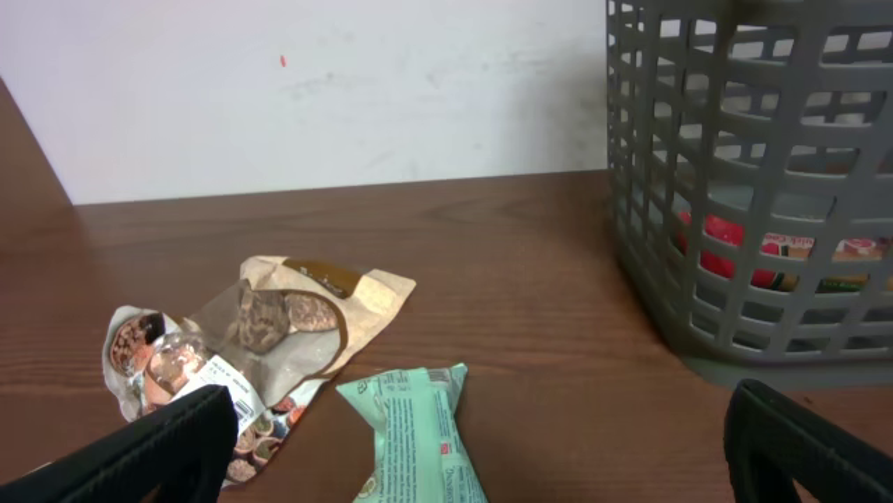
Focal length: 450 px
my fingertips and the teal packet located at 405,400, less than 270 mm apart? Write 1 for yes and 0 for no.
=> 1
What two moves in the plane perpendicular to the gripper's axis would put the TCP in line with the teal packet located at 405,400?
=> left by 24 mm / down by 111 mm
